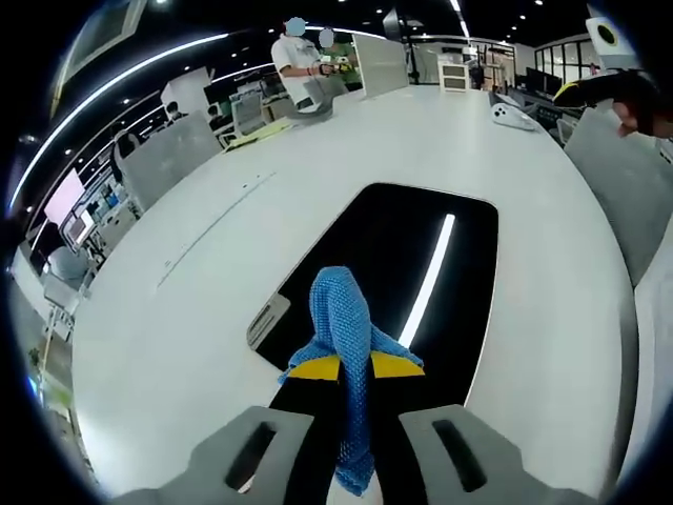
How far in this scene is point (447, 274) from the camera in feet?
0.521

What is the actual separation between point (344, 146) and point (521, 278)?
1.238ft

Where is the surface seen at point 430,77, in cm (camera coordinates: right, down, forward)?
(77.8, -173.1, 150.8)

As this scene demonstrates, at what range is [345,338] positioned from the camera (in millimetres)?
105

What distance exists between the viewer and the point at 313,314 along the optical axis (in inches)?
5.18

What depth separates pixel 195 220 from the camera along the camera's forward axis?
0.336 m

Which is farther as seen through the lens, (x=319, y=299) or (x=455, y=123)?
(x=455, y=123)

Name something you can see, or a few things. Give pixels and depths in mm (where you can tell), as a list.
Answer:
- blue mesh cleaning cloth (343, 316)
- white table (188, 316): 186 mm
- dark rectangular mirror (421, 263)

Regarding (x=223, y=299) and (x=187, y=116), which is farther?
(x=187, y=116)

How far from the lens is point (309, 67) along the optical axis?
3.472 feet

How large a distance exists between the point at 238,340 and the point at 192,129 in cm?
103.4

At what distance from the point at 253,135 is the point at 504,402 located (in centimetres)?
102.1

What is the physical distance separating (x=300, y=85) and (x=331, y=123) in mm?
1019

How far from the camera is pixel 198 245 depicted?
272 mm

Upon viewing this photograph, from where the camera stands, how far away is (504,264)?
156 millimetres

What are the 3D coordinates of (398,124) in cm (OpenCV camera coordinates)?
(11.6, -31.9, 45.8)

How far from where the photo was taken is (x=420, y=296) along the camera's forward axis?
0.152m

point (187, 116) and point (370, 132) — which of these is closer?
point (370, 132)
